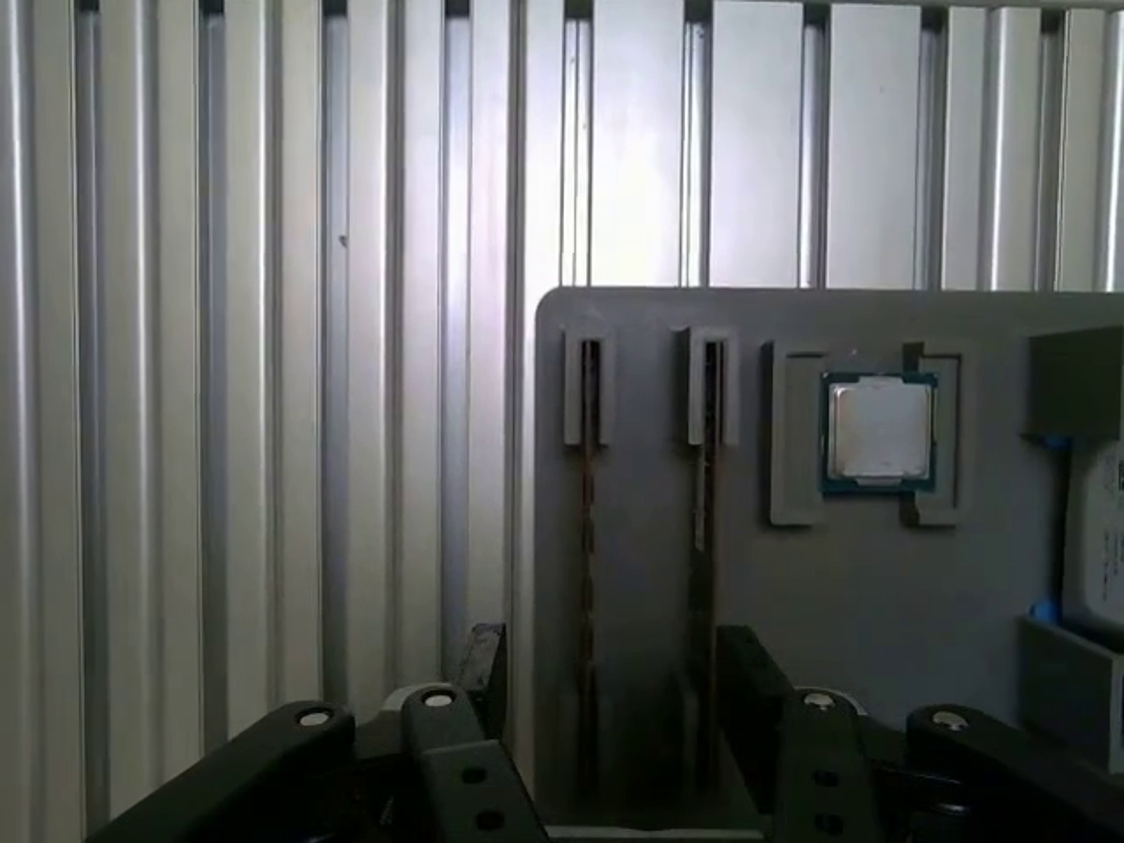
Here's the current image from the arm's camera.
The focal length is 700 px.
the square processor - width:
3.5 cm.
